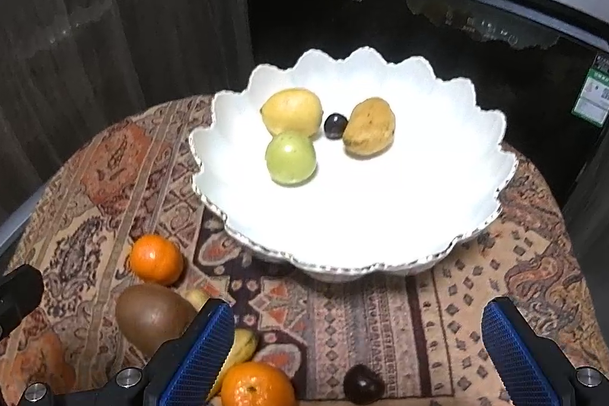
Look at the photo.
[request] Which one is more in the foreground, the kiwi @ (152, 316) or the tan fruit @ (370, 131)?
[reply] The kiwi.
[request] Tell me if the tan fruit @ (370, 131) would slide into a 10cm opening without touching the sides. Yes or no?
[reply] Yes.
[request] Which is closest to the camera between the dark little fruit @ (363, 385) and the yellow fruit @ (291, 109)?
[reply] The dark little fruit.
